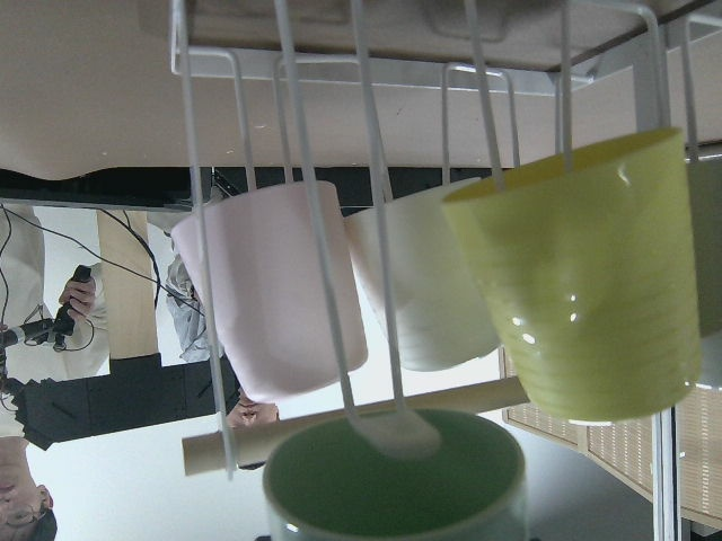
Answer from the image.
Q: What depth would a depth sensor at the camera report for the spot at pixel (139, 290) in centimetres? Return JSON.
A: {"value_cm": 110.1}
Q: What is the Euclidean distance between the spot at pixel (402, 76) and the spot at pixel (216, 251) in centimetres? Return JSON.
A: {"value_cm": 14.7}
Q: For this image, is the camera closer to the spot at pixel (210, 142) or not, when compared with the spot at pixel (32, 197)? Return JSON.
A: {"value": true}
